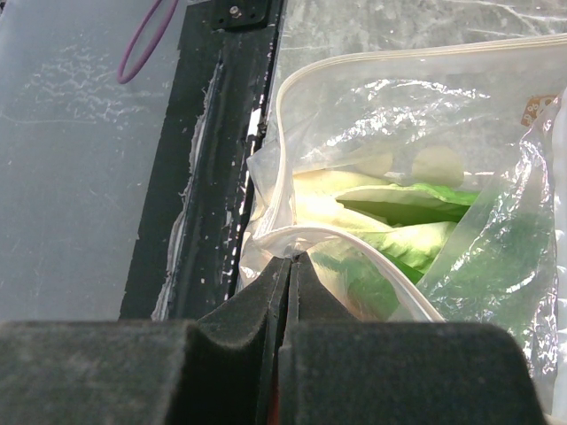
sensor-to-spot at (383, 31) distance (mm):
371
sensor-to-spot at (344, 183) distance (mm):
210
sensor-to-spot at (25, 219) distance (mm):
478
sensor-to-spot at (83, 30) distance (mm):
547
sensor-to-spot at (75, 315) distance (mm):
406
